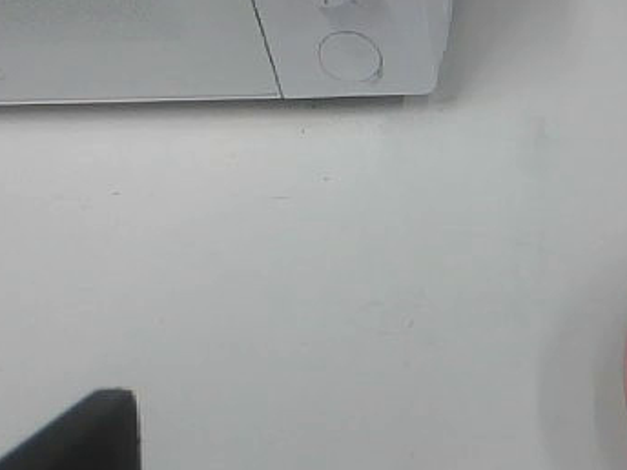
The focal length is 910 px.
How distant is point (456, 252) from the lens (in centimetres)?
46.1

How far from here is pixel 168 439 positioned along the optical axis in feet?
1.405

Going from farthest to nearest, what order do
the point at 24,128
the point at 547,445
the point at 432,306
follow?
the point at 24,128 > the point at 432,306 > the point at 547,445

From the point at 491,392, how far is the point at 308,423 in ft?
0.274

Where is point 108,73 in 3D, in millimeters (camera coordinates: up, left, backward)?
(94, 118, -546)

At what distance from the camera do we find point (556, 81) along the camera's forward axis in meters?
0.527

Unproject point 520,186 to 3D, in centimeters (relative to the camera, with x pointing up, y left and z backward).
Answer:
(2.6, -11.1, -48.0)

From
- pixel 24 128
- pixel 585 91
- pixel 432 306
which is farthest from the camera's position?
pixel 24 128

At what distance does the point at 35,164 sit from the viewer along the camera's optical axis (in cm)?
57.3

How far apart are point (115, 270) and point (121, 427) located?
0.391m

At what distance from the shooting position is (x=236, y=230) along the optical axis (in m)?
0.504

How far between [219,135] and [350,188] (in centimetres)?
9.8

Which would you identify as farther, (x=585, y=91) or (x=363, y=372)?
(x=585, y=91)

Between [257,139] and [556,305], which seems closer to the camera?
[556,305]

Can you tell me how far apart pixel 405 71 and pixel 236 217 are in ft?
0.408

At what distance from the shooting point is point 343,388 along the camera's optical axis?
1.392ft

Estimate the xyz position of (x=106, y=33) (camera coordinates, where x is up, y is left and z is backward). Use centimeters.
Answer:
(11.2, 11.3, -52.2)

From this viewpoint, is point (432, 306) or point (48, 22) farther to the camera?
point (48, 22)

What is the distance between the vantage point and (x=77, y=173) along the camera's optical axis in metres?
0.560

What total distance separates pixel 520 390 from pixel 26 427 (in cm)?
23.2

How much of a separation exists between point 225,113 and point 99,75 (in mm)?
75

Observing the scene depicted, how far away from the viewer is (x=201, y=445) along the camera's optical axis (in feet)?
1.388

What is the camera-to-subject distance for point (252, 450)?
1.361ft
